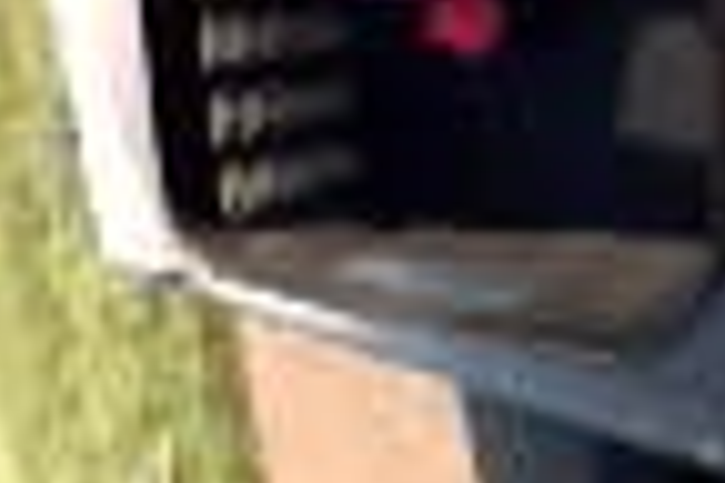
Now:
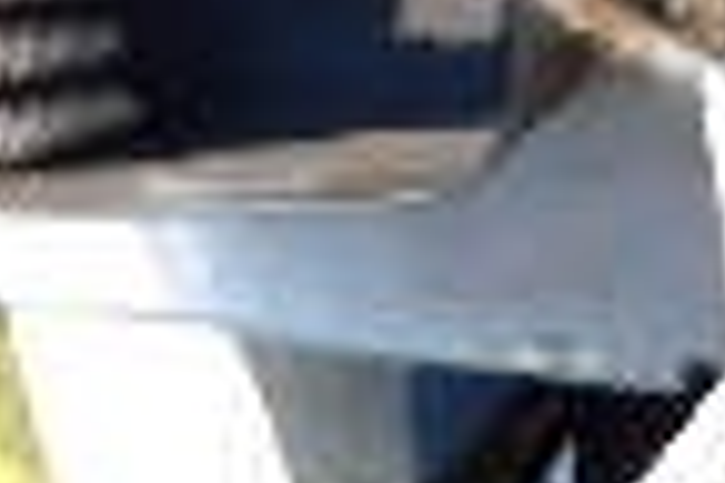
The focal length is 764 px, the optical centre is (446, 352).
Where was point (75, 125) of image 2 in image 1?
[303, 180]
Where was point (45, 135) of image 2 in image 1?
[273, 191]
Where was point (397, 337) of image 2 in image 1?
[597, 409]
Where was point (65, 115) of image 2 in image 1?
[293, 172]
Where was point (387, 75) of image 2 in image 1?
[610, 175]
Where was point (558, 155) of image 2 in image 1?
out of view
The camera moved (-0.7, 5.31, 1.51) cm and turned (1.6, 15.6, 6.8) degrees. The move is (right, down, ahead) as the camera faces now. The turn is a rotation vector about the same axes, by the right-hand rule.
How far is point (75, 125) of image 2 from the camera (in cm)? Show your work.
In image 1: (303, 180)
Lens distortion: too large to triangulate
Depth ≈ 38.3 cm
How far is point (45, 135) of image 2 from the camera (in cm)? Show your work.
In image 1: (273, 191)
Lens distortion: too large to triangulate
Depth ≈ 36.6 cm
